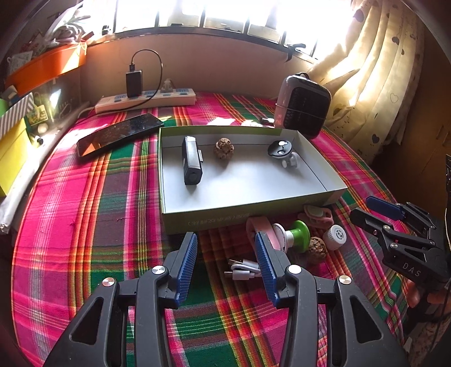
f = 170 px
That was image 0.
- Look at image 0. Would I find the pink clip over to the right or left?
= right
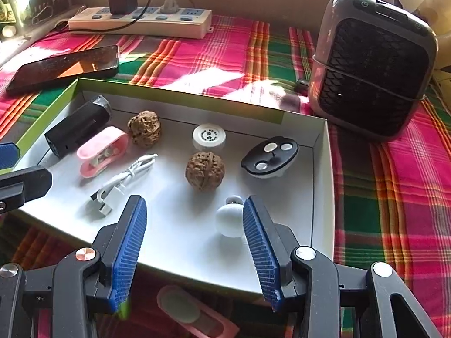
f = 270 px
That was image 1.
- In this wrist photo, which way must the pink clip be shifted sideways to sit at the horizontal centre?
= right
